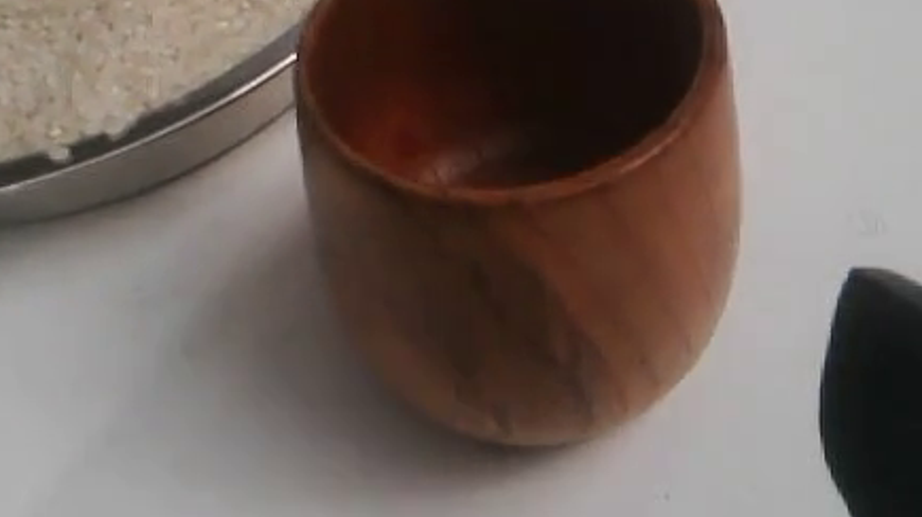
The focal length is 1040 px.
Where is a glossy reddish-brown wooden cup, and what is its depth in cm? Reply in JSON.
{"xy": [513, 83], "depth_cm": 20.7}
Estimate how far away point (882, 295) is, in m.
0.095
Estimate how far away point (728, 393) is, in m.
0.198
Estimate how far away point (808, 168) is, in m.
0.231
